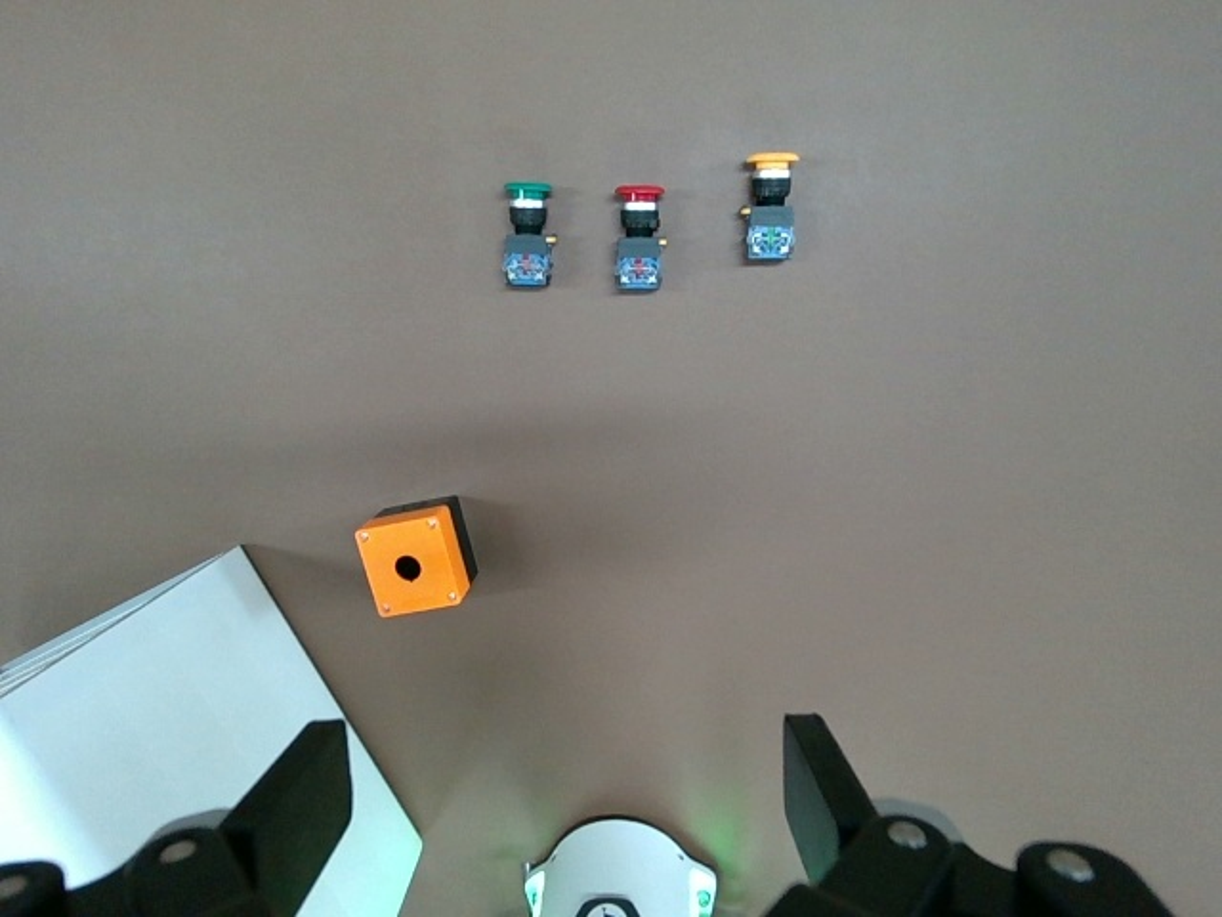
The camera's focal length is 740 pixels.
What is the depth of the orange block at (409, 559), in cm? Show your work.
Physical span: about 8.3 cm
Opposite edges: (368, 571), (467, 544)
Apparent span = sqrt((467 - 368)^2 + (571 - 544)^2) = 103 px
Distance = focal length * physical span / apparent span = 740 * 8.3 / 103 = 59.6 cm
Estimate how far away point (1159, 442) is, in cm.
59.9
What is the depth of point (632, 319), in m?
0.604
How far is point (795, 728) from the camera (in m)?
0.140
